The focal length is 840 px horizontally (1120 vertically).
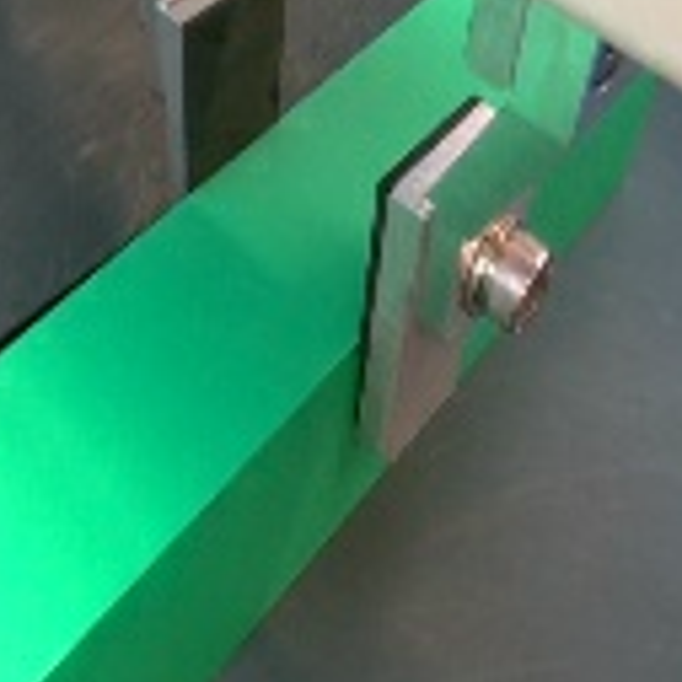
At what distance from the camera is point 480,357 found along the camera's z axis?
0.18 metres

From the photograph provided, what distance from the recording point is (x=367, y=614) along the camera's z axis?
14.4cm

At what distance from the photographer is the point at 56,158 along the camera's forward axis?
0.17m

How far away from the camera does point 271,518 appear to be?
145mm

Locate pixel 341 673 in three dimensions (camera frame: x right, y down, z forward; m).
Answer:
(0.000, 0.042, 0.137)

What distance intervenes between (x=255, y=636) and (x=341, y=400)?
1.35 inches

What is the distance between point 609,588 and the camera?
0.493 feet

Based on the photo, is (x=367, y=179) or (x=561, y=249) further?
(x=561, y=249)

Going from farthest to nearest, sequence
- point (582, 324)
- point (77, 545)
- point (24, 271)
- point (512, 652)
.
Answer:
point (582, 324) → point (24, 271) → point (512, 652) → point (77, 545)

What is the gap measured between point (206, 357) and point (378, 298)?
2.9 cm

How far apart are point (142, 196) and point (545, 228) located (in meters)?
0.09

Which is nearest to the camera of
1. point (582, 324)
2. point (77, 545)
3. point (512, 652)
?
point (77, 545)

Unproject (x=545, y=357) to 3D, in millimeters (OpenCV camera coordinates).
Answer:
(42, 3, 181)

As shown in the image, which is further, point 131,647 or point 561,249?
point 561,249

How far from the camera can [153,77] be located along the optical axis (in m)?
0.18

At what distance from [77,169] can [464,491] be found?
9.1 cm

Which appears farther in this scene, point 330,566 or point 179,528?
point 330,566

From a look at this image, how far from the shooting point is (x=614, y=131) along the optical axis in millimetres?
202

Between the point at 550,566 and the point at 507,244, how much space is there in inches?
1.89

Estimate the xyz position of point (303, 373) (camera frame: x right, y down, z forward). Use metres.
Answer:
(-0.006, 0.004, 0.141)

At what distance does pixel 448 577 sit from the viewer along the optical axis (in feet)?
0.49

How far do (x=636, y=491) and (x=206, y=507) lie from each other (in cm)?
8.4

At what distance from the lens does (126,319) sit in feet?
0.47
